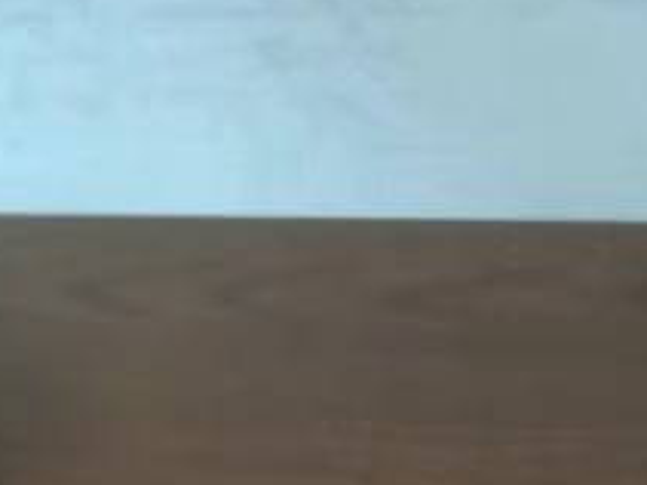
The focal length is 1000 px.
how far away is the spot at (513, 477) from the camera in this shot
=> The spot at (513, 477) sits 16.2 in from the camera.
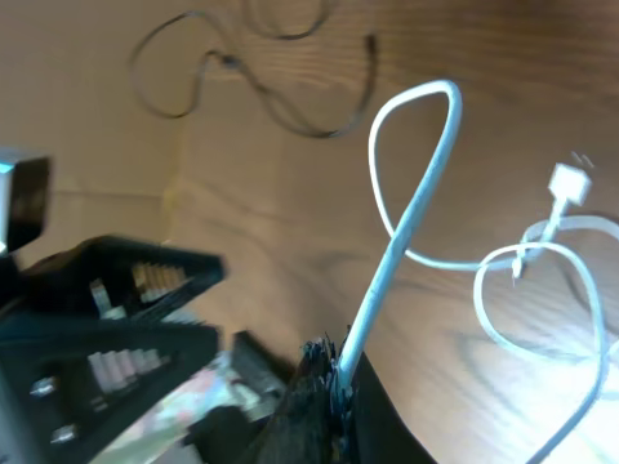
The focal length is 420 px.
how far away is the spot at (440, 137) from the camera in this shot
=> The spot at (440, 137) sits 15.7 in from the camera.
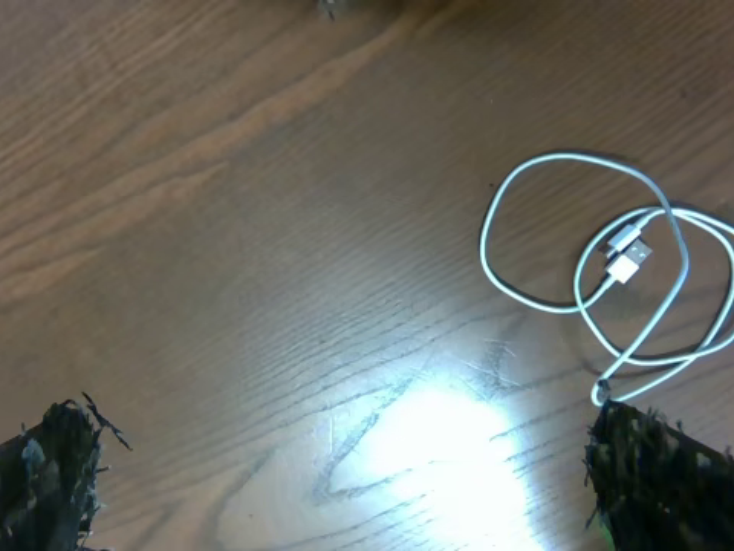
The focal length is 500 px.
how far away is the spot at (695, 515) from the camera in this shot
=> The spot at (695, 515) sits 2.7 in from the camera.
